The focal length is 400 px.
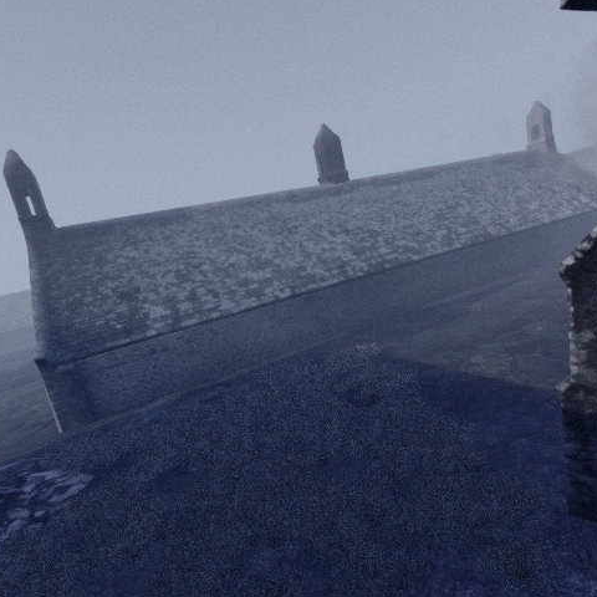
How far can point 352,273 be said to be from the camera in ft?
74.6

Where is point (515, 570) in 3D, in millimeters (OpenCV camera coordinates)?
(3046, 3810, 5236)

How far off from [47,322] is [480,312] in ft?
67.0

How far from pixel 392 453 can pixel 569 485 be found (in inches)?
131

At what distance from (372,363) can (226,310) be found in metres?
7.74

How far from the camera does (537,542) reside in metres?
5.58

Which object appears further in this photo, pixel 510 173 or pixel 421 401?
pixel 510 173

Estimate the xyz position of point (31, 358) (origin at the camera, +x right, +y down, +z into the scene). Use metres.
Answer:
(-30.35, 7.00, 45.33)

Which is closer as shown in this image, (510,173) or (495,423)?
(495,423)

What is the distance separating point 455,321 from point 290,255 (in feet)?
31.7

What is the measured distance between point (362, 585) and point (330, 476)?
2460 mm

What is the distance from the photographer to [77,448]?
1286 cm

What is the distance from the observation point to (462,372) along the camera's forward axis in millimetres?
12991

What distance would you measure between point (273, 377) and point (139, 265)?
33.0 feet

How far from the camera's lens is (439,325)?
63.8ft

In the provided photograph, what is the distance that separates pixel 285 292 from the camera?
2096 cm

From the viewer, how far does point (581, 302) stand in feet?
17.8

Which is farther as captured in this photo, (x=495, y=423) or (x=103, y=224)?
(x=103, y=224)

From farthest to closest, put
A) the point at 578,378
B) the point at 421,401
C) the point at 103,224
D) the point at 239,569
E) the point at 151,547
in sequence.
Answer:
the point at 103,224, the point at 421,401, the point at 151,547, the point at 239,569, the point at 578,378

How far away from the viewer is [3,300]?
72.1m

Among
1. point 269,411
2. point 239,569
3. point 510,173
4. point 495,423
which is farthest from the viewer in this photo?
point 510,173

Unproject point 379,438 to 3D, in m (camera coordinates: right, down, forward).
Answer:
(2.04, 3.50, 9.63)

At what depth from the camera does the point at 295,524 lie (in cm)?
686
